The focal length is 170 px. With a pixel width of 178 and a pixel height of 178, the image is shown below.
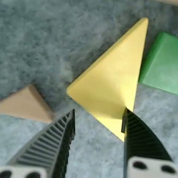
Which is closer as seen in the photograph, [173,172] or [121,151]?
[173,172]

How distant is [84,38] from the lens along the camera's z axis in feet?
0.390

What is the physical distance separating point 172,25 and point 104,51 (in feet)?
0.168

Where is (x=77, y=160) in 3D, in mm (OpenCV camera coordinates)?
(-10, 65, 152)

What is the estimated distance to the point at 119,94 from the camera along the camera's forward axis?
0.418 feet

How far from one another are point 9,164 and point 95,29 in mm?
95

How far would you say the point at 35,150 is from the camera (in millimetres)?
88

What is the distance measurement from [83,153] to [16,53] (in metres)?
0.099

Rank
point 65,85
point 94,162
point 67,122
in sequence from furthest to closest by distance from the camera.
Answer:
point 94,162 → point 65,85 → point 67,122

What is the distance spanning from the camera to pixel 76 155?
150 millimetres

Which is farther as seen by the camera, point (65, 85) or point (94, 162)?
point (94, 162)

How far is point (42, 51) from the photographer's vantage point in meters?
0.121

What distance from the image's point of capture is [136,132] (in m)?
0.101

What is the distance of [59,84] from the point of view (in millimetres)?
131

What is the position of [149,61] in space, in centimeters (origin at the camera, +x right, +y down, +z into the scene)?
(4.4, -2.0, 12.0)

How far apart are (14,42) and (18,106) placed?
0.155 ft

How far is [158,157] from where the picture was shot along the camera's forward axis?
0.263ft
